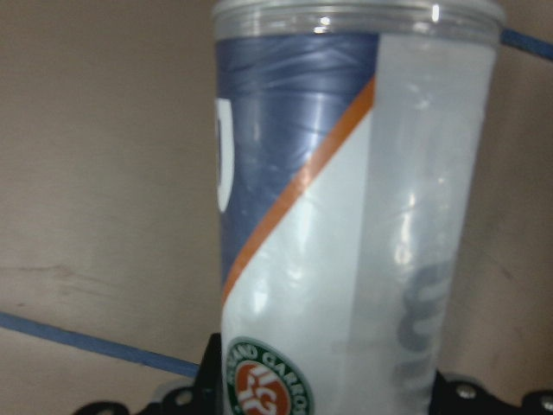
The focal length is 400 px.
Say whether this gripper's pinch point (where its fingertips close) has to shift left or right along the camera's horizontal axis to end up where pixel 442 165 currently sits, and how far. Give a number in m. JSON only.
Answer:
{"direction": "right", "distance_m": 0.027}

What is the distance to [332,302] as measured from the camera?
93mm

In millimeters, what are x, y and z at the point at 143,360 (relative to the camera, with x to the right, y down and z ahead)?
(-86, 96, 247)

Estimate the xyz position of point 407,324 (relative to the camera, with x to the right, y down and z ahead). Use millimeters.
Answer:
(31, 30, 99)

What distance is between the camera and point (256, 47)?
0.089 metres

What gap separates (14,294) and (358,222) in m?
0.235

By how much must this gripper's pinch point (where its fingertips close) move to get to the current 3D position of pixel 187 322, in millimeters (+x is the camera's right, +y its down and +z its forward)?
(-69, 12, 84)

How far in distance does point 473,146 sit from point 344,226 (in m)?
0.063

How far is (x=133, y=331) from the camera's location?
0.798 ft

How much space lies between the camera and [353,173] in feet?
0.284

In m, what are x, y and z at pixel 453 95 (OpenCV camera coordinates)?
(0.039, -0.025, 0.090)

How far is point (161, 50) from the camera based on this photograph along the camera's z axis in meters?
0.214

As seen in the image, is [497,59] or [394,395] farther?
[497,59]

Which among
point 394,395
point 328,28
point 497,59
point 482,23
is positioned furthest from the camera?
point 497,59

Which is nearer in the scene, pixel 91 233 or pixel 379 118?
pixel 379 118

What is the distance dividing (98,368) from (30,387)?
0.148 ft

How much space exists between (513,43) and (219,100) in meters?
0.196

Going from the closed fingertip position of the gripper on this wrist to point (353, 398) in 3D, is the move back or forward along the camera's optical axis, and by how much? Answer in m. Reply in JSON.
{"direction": "back", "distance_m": 0.060}

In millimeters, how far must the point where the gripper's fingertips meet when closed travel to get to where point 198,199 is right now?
111

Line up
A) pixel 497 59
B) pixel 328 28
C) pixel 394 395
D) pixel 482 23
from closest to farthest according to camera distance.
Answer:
1. pixel 328 28
2. pixel 394 395
3. pixel 482 23
4. pixel 497 59

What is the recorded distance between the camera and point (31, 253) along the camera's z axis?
23.2 cm

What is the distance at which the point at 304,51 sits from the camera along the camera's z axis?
0.275 feet

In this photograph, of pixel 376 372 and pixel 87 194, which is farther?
pixel 87 194

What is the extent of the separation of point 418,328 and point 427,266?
1.7cm

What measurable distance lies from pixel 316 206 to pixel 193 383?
0.225ft

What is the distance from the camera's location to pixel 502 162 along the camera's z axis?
0.762 ft

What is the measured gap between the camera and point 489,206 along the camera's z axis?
9.32 inches
